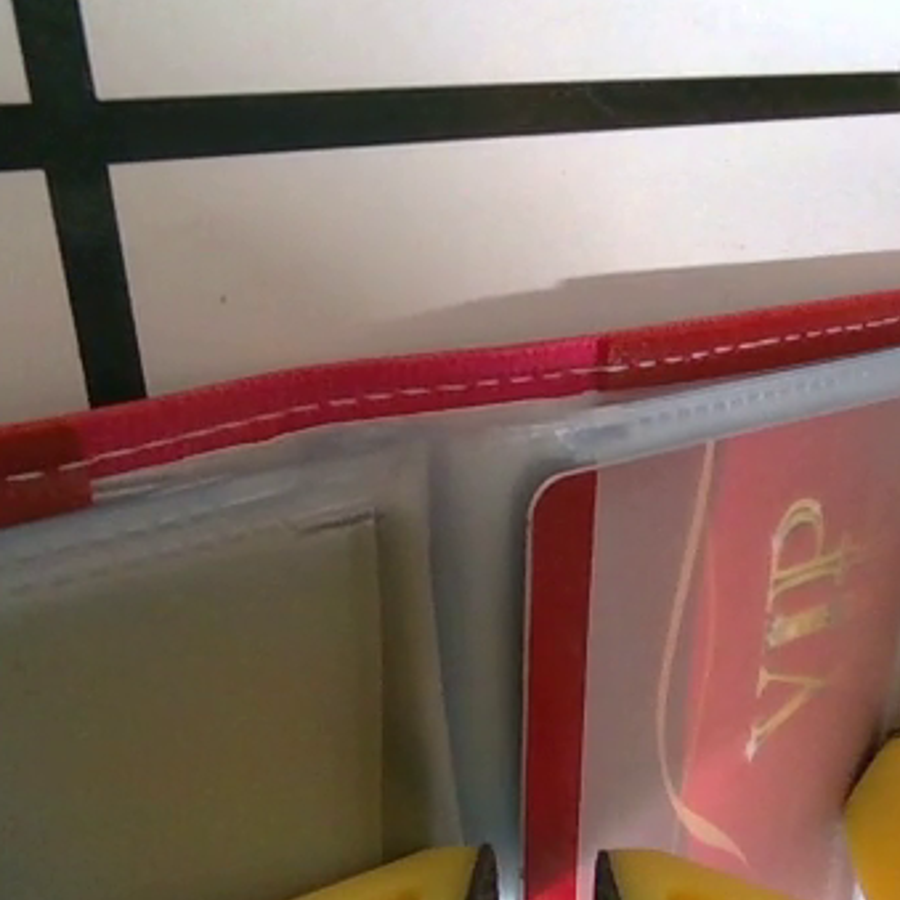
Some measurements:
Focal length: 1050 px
Is the red card near (747, 614) sitting more than 4.1 cm off the gripper's centerline? True or false?
Answer: false
Which lateral direction should the end effector move to line up with the grey card near (30, 771)?
Answer: left
So to get the grey card near (30, 771) to the red card near (747, 614), are we moving it closer to the camera or farther from the camera?
Answer: farther
Which vertical direction in the image takes the gripper toward the grey card near (30, 771), down or up?
Answer: up
